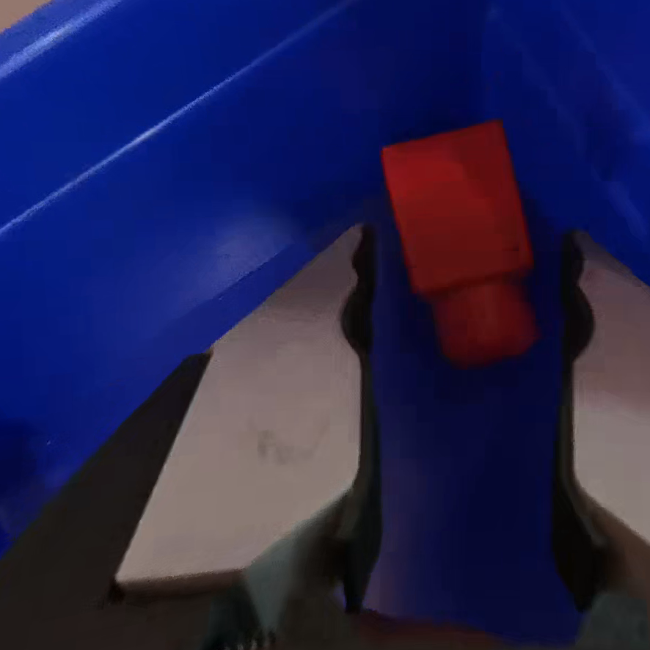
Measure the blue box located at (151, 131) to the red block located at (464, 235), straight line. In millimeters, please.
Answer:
It's about 68 mm.
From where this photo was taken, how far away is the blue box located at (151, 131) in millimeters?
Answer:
It's roughly 112 mm from the lens.
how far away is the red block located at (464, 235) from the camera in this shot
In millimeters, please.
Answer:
That's 137 mm.
